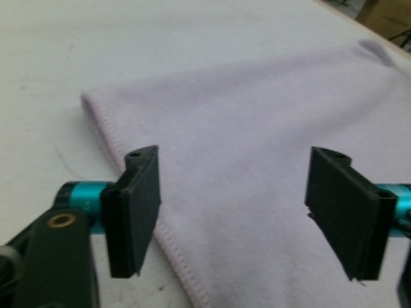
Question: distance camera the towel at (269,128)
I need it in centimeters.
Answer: 21.1 centimeters

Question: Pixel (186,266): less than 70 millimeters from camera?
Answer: No

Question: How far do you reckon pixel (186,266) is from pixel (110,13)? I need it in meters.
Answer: 0.256 meters

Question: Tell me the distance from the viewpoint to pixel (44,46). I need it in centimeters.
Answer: 21.1 centimeters

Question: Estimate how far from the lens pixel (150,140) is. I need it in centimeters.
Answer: 17.2 centimeters

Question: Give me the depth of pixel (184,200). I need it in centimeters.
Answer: 15.1 centimeters

